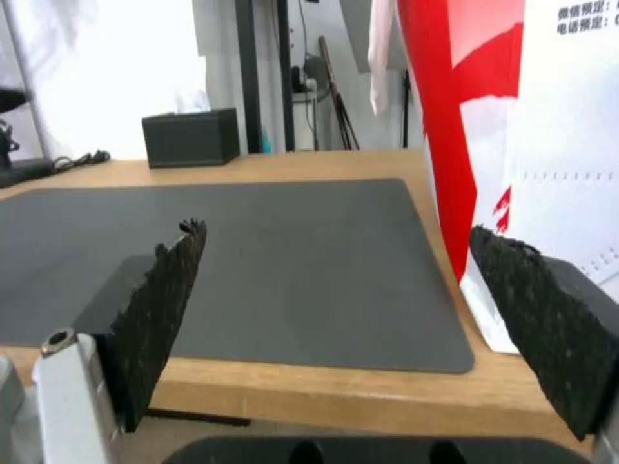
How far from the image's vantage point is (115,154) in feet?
3.08

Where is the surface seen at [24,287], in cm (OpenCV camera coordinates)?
(-33.2, 5.0, 35.9)

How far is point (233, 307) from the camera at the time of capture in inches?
11.92

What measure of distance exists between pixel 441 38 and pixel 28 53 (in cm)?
115.7

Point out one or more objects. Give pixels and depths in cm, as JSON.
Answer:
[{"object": "mat", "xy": [277, 258], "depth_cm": 37.3}, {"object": "box", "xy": [191, 136], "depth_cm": 75.7}]

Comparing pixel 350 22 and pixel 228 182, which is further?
pixel 350 22

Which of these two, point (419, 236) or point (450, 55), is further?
point (419, 236)

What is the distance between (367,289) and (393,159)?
1.483 ft

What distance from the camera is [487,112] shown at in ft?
0.67

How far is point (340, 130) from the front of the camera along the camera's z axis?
9.724ft

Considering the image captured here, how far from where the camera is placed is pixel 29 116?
91.1 cm

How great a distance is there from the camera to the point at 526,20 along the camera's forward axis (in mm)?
181

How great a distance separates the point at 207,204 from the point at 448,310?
0.41 metres

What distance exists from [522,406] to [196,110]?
0.80 metres

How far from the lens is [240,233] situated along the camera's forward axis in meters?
0.44

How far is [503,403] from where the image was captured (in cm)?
20.2

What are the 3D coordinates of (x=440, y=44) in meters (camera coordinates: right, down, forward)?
(0.096, -0.104, 0.232)

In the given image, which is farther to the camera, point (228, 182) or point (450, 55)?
point (228, 182)
